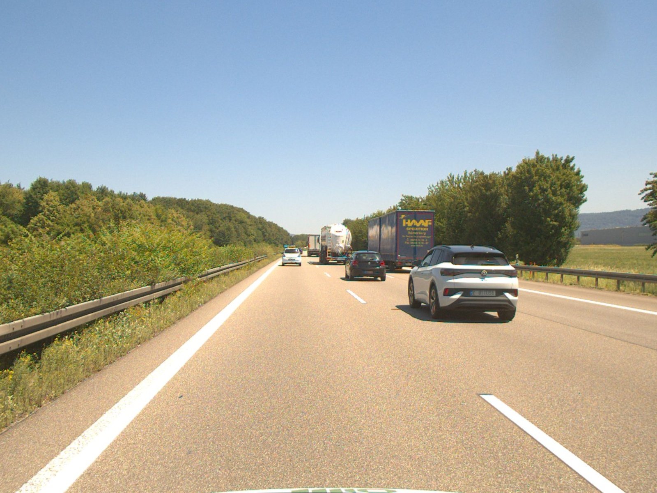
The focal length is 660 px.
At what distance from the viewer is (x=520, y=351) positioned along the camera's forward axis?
33.7 feet

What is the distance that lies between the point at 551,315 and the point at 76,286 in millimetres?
11191

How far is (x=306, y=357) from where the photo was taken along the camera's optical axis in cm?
940

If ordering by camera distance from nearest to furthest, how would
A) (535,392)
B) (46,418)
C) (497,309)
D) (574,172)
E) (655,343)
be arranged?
(46,418) → (535,392) → (655,343) → (497,309) → (574,172)

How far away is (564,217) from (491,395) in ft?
150

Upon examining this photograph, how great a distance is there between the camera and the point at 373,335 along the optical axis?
11.9 meters

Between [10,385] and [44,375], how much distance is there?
2.46 feet

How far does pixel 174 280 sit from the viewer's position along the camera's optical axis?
16.4 meters

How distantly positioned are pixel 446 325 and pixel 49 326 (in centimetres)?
802

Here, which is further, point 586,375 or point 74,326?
point 74,326

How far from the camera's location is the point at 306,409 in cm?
634

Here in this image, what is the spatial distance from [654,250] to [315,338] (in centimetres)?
2937

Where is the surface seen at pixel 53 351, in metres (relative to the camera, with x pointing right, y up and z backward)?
(-3.22, -1.18, -7.68)

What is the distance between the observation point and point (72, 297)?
28.9ft

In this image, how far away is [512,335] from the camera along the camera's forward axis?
40.0 feet

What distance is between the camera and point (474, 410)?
649 cm

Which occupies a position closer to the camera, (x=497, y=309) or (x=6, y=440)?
(x=6, y=440)

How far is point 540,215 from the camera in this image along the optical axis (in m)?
50.1

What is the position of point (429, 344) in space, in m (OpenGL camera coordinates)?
(1.64, -1.52, -10.83)

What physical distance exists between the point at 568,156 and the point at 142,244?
1737 inches

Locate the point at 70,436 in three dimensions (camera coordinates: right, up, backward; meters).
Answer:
(-2.10, -1.47, -5.35)

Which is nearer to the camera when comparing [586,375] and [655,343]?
[586,375]

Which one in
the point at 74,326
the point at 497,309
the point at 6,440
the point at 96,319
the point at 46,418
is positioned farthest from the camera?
the point at 497,309
